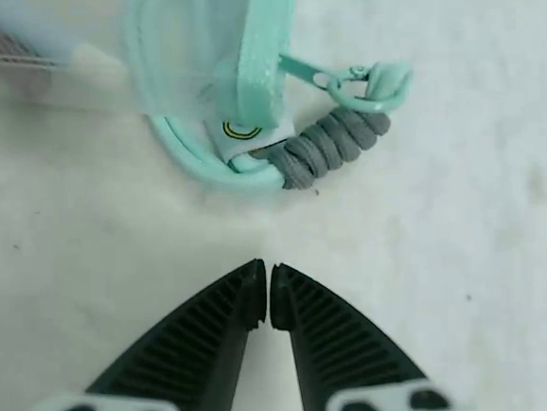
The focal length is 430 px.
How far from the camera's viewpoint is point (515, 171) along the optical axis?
14.0cm

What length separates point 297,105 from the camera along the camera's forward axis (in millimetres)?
147

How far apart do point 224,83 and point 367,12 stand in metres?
0.057

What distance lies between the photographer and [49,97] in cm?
15.3

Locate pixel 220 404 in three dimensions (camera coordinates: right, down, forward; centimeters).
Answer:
(-1.1, 4.2, 9.1)

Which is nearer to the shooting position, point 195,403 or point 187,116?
point 195,403

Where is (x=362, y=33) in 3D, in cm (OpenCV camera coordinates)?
(3.1, -6.0, 14.9)

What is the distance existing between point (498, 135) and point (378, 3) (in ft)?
0.203

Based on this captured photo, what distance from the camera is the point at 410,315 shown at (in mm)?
140

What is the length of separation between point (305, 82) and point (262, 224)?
0.168ft

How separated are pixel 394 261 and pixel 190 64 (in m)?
0.097

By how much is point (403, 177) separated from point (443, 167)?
0.014 m

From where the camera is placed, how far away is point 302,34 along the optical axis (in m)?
0.150

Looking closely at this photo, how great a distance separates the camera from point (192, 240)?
14.4 centimetres

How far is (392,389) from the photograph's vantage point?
7.6 centimetres

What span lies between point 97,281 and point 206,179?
4.9cm

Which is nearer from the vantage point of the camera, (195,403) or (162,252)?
(195,403)

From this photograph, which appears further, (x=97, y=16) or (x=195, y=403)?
(x=97, y=16)

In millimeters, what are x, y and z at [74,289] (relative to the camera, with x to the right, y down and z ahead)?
(-66, 28, 145)

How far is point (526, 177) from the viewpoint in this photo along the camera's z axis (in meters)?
0.140

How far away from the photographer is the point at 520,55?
0.145 meters
